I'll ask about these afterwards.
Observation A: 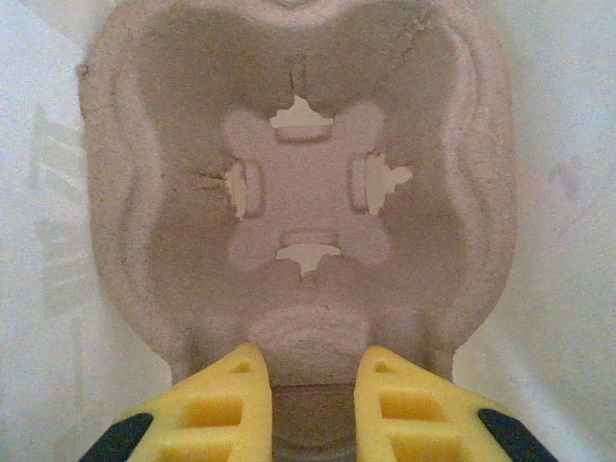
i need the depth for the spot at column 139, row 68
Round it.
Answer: Estimated at 10 cm.
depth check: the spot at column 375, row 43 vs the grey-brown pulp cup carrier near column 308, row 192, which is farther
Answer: The grey-brown pulp cup carrier near column 308, row 192, it's more distant.
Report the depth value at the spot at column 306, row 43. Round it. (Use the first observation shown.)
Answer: Approximately 10 cm.
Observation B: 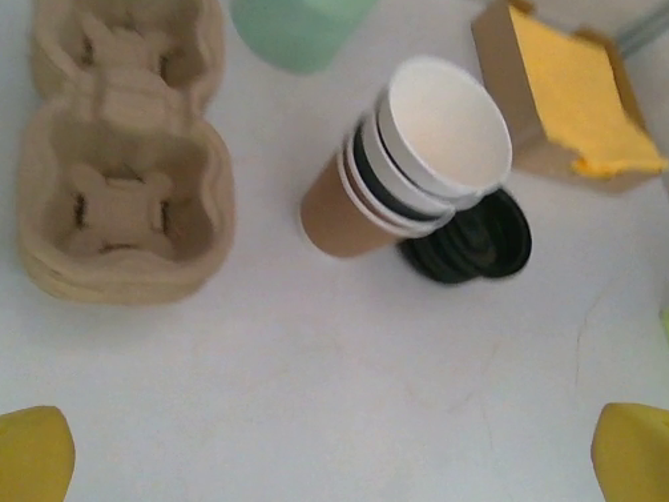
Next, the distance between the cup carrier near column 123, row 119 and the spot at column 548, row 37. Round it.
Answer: About 55 cm, straight-line.
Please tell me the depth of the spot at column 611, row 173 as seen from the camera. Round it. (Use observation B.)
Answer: Somewhere near 60 cm.
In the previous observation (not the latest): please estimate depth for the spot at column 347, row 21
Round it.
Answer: 10 cm from the camera.
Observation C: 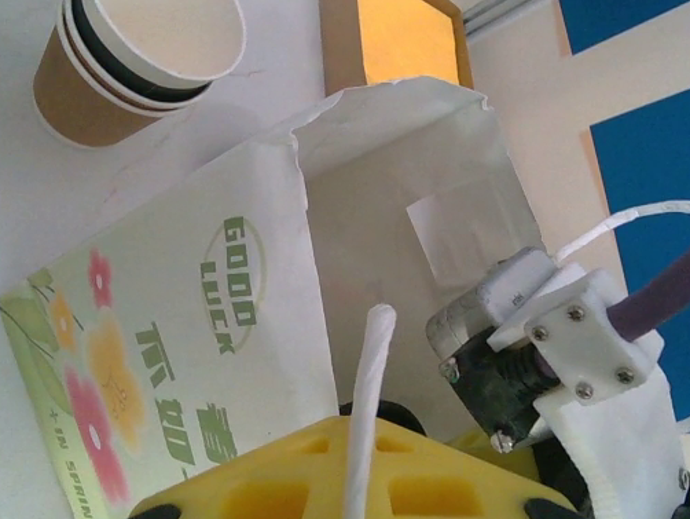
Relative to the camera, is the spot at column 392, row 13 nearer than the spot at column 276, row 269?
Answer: Nope
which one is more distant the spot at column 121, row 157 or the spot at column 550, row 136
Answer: Looks like the spot at column 550, row 136.
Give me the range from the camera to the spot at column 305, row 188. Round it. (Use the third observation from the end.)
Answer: 13 cm or so.
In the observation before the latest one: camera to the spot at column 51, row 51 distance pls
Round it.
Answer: Close to 26 cm.
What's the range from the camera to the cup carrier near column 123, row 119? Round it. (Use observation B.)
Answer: It's roughly 27 cm from the lens.
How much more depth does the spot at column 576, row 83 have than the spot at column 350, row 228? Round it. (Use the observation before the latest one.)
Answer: Roughly 28 cm farther from the camera.
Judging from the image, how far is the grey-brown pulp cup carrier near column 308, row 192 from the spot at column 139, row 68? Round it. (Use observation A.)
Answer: Around 6 cm.
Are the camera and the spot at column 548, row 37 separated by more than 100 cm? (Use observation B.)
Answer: Nope
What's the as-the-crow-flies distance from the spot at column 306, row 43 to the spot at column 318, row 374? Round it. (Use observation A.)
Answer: The distance is about 9 cm.
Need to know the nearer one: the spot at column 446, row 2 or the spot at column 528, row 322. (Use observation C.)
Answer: That would be the spot at column 528, row 322.
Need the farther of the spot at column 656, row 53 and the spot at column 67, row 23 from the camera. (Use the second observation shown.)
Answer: The spot at column 656, row 53 sits farther back.
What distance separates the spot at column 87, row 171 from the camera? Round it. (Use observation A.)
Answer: About 10 cm.
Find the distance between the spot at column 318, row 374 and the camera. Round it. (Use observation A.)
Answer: Its depth is about 9 cm.
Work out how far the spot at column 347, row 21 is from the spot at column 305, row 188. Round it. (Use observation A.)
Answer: The distance is about 5 cm.
